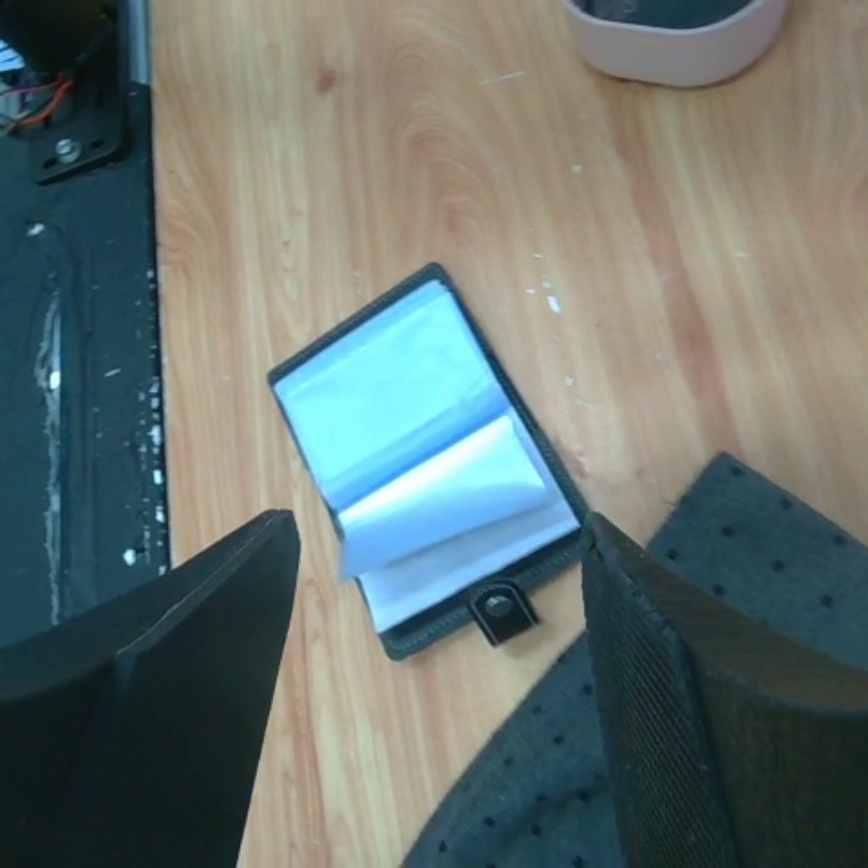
Counting only the direction the gripper points, the card holder at [433, 465] is ahead of the jaw tips by 13.1 centimeters.
